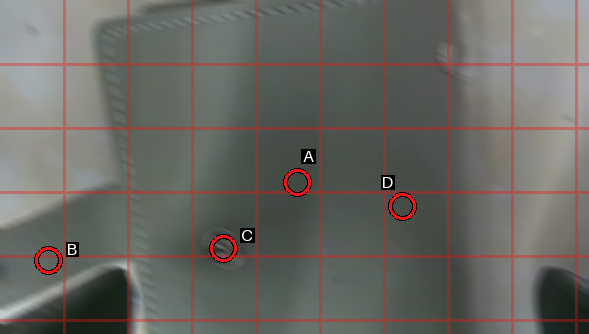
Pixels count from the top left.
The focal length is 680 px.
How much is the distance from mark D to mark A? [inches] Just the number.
0.9
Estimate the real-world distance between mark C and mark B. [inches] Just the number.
1.6
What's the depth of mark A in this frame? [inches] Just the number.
5.7
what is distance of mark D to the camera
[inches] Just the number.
5.5
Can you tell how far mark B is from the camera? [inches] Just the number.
6.2
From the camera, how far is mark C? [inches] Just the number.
6.0
